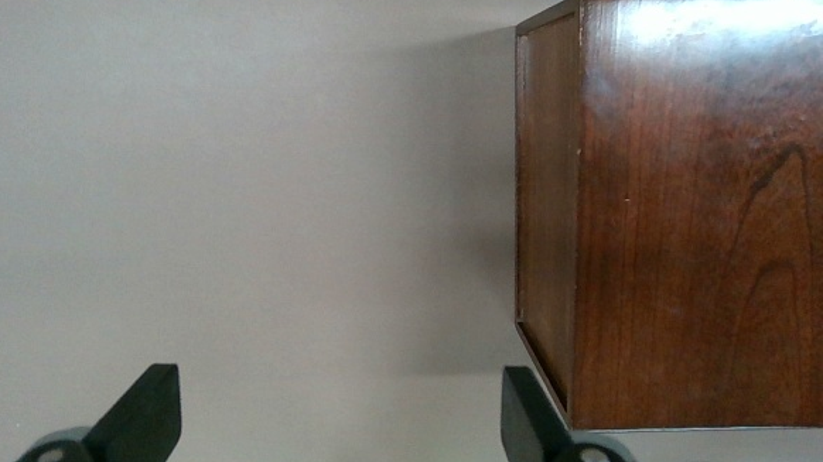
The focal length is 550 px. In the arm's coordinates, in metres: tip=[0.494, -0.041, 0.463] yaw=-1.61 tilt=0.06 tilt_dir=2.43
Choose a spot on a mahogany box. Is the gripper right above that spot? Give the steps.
Mahogany box: at (670, 105)
Spot straight below the gripper: (382, 186)
Error right in the picture ≈ 0.216 m
Error up in the picture ≈ 0.087 m
Picture right, in the arm's axes = (cos(yaw), sin(yaw)) = (cos(-1.61), sin(-1.61)) = (-0.039, -0.999)
Picture up, in the arm's axes = (-sin(yaw), cos(yaw)) = (0.999, -0.039)
Move = error right × picture right + error up × picture up = 0.216 × (-0.039, -0.999) + 0.087 × (0.999, -0.039) = (0.078, -0.219) m
Goal = tip + move = (0.494, -0.041) + (0.078, -0.219) = (0.572, -0.260) m
Distance to move = √(0.078² + (-0.219)²) = 0.232 m
Lined up (within 0.02 m)? 0.232 ≥ 0.02, so no
